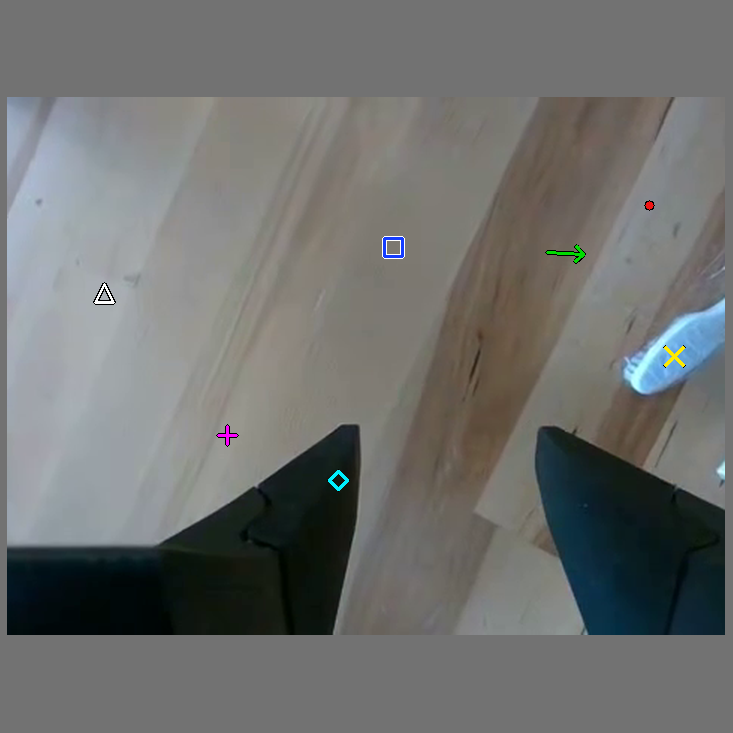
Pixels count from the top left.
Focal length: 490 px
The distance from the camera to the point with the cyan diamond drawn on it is 9 centimeters.
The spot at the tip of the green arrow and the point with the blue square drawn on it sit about 7 centimeters from each other.
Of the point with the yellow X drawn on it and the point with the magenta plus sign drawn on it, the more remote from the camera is the point with the magenta plus sign drawn on it.
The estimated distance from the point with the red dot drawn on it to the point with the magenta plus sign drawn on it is 18 centimeters.
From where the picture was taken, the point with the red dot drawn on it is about 16 centimeters away.
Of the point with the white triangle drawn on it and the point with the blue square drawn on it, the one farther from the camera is the point with the white triangle drawn on it.
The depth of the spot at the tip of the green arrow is 17 centimeters.
